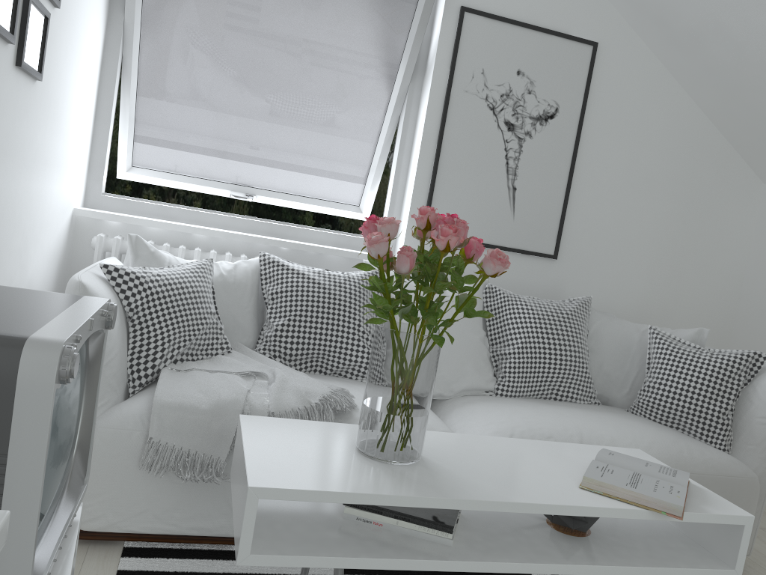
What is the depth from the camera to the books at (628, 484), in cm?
168.0
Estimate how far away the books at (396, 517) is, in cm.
159.0
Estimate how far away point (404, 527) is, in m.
1.582
